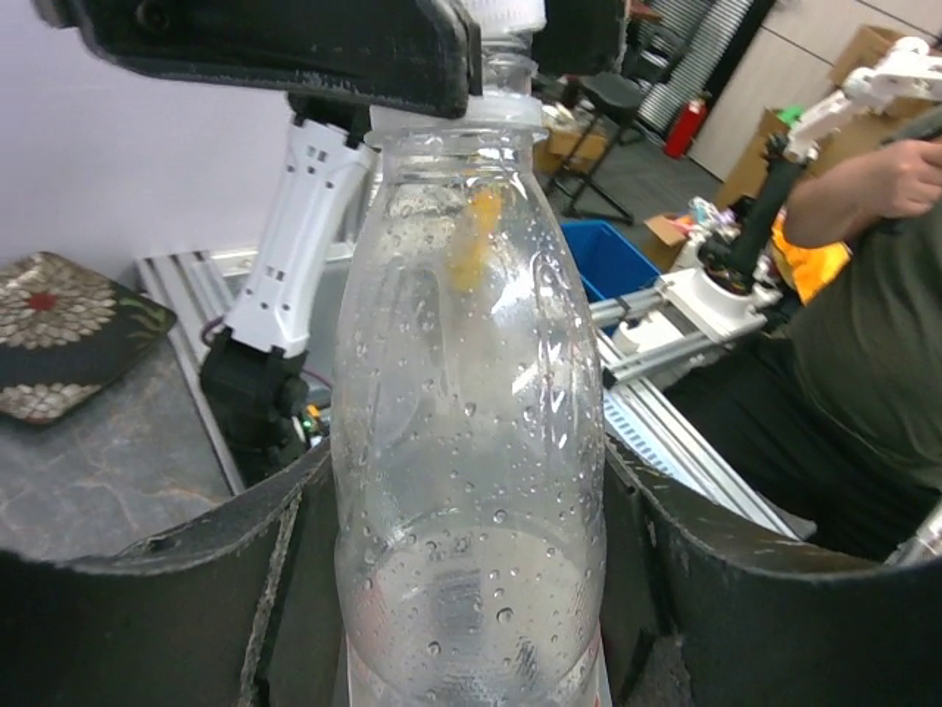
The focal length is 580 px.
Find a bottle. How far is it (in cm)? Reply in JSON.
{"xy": [468, 433], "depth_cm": 9.1}
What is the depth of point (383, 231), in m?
0.095
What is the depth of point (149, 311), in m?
0.653
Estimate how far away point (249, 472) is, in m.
0.572
